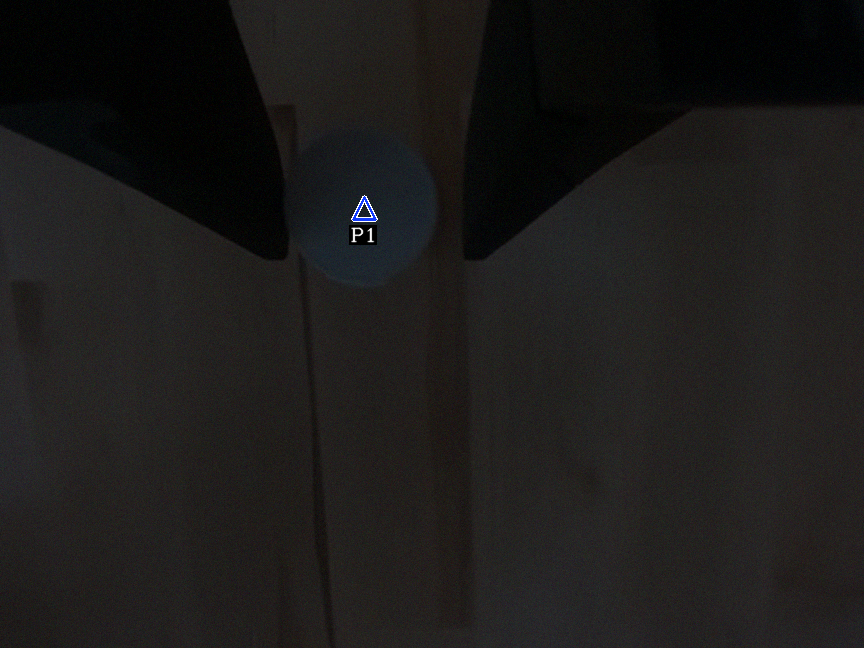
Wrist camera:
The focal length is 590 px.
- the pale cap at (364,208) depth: 4 in
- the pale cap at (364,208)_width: 1 in
